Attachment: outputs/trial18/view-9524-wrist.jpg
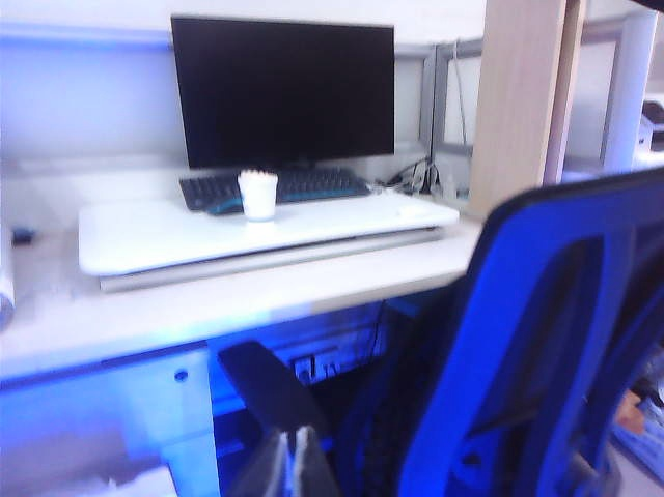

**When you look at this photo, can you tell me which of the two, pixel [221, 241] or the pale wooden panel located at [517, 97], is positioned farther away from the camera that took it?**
The pale wooden panel located at [517, 97]

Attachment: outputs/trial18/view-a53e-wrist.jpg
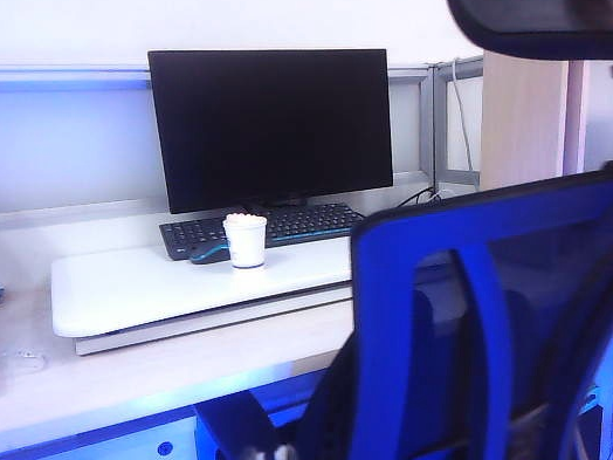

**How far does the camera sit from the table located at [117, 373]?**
72.5 cm

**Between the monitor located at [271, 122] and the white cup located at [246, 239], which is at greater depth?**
The monitor

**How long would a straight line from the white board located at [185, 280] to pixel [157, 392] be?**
29.0 cm

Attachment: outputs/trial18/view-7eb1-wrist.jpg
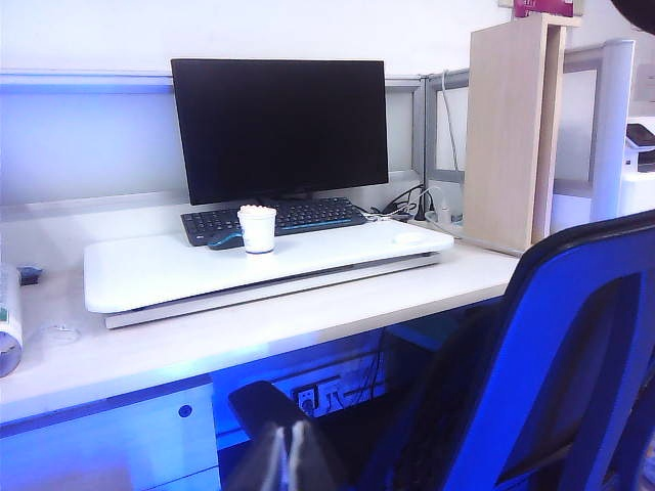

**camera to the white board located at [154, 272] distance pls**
88.0 cm

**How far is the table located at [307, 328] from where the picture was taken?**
74.7 cm

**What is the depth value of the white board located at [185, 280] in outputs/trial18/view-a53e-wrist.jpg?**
93.4 cm

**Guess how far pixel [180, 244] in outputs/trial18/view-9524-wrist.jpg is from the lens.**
82.2 cm

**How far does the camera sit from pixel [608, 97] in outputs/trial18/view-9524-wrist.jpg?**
104.4 cm

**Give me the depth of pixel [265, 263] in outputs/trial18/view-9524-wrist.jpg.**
86.1 cm

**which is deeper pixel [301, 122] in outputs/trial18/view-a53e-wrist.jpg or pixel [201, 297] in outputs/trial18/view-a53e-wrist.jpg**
Pixel [301, 122] in outputs/trial18/view-a53e-wrist.jpg

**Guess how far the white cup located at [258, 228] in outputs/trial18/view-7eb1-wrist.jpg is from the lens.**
93.9 cm

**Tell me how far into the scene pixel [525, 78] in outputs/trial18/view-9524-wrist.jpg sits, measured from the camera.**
105.6 cm

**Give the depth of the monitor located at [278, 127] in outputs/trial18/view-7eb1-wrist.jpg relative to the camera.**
120.1 cm

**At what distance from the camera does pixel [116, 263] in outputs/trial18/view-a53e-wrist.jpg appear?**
107.9 cm

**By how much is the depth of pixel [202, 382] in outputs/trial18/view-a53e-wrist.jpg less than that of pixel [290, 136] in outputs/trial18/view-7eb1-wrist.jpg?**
52.9 cm

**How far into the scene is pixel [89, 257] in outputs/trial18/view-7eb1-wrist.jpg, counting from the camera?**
101.0 cm

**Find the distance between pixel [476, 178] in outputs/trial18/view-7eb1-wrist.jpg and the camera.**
121.1 cm

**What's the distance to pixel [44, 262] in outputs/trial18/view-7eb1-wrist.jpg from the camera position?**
112.2 cm

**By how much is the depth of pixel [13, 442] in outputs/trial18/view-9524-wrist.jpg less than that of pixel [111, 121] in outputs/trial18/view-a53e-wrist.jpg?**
45.6 cm

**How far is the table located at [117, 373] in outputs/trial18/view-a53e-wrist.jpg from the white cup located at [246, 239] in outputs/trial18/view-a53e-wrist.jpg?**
32.5 cm

